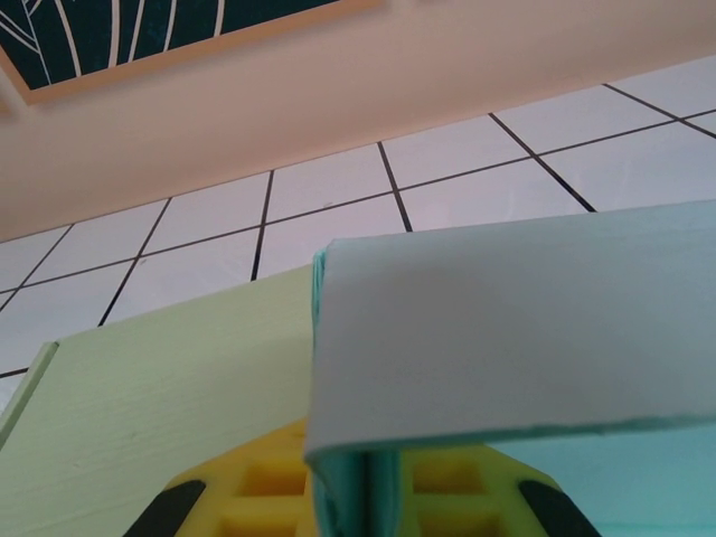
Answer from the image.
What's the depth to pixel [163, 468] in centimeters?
13.1 cm
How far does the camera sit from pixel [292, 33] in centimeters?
37.5 cm
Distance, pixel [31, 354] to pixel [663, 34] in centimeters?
55.5 cm
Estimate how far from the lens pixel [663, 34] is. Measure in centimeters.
39.2 cm
